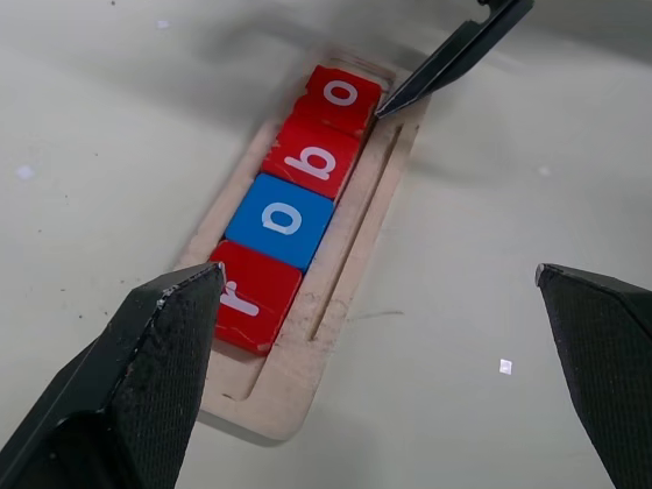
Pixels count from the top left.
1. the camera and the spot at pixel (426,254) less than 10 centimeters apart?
Nope.
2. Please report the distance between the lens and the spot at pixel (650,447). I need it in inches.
2.5 inches from the camera.
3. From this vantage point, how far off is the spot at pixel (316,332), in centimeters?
I'd estimate 15.4 centimeters.
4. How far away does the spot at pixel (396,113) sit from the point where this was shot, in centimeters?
Depth: 20.1 centimeters.
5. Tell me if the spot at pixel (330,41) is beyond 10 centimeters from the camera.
Yep.
